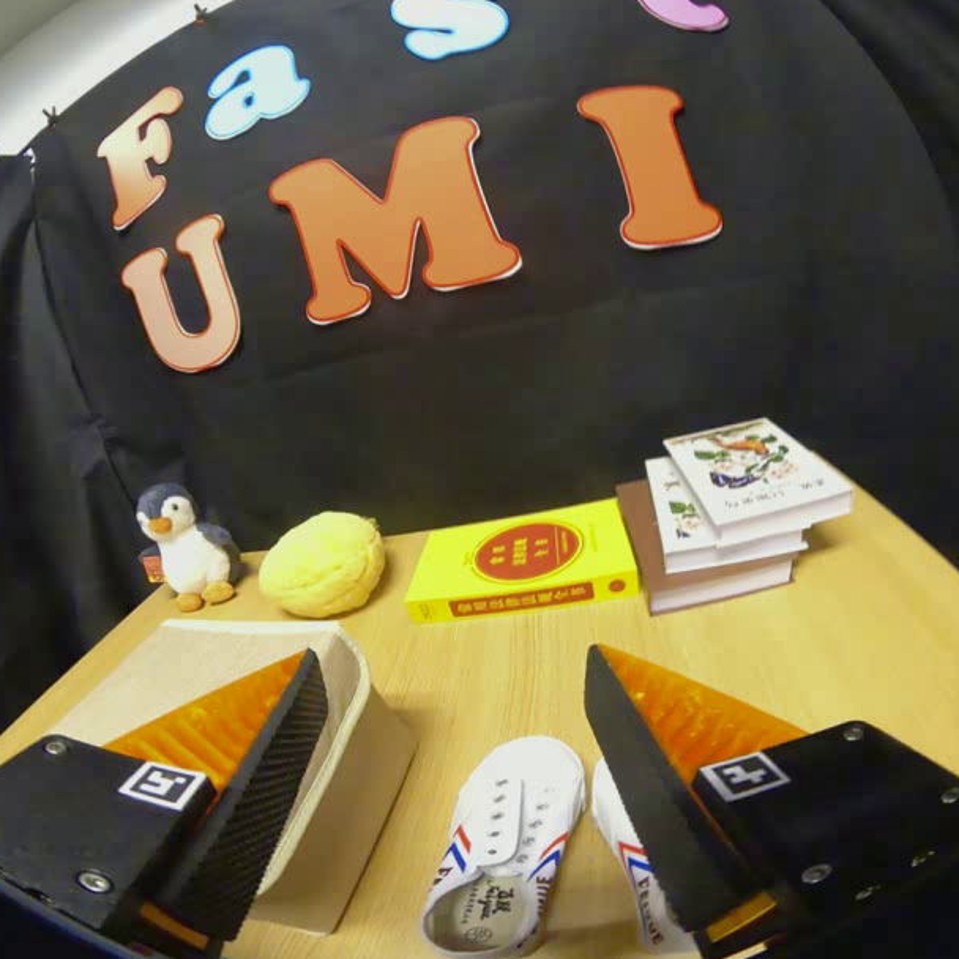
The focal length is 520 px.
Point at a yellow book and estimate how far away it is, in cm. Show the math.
Pixel: (526, 560)
Endpoints: (410, 584), (630, 545)
Apparent span = sqrt((630 - 410)^2 + (584 - 545)^2) = 223 px
Real span: about 25.9 cm
Depth = focal length * real span / apparent span = 520 * 25.9 / 223 = 60.4 cm
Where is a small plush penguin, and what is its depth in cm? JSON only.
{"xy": [188, 546], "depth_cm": 71.9}
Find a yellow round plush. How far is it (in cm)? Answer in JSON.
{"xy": [322, 563], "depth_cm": 59.3}
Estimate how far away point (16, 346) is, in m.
0.88
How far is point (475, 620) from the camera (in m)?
0.55
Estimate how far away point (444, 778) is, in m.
0.33
